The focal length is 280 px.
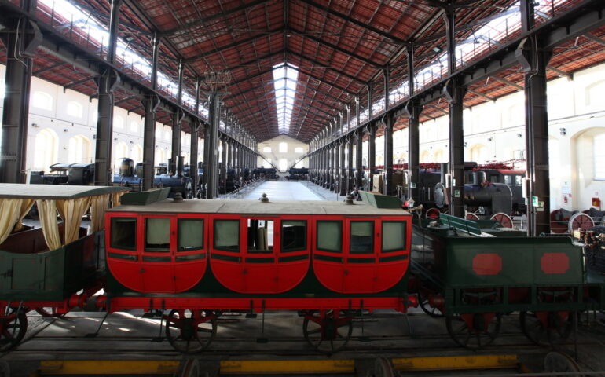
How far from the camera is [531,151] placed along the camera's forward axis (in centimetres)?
912

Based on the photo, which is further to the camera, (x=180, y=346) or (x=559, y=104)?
(x=559, y=104)

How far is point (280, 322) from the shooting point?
225 inches

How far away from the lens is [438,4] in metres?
13.0

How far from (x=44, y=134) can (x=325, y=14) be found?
84.2ft

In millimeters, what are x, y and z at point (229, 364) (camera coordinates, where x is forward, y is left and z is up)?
(4254, 1122, -2723)

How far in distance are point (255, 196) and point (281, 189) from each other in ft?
29.5

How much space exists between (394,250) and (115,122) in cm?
3560

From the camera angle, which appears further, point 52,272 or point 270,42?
point 270,42

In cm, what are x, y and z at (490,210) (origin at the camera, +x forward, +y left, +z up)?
(1586, -1083, -129)

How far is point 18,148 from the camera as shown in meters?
8.64

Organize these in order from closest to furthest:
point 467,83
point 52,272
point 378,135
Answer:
point 52,272, point 467,83, point 378,135

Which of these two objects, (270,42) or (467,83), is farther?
(270,42)

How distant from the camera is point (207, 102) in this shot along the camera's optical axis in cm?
2778

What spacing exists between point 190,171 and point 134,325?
1702 centimetres

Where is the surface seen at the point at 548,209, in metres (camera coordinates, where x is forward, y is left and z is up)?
(9.03, -8.07, -0.68)

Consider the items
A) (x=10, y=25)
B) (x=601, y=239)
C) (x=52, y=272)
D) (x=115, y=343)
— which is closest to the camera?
(x=52, y=272)

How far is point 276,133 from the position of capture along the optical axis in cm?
7294

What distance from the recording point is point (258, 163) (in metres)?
74.9

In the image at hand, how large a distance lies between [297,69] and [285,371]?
87.5ft

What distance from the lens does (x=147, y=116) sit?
1580cm

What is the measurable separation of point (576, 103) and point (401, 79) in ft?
40.3

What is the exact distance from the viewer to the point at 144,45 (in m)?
17.9
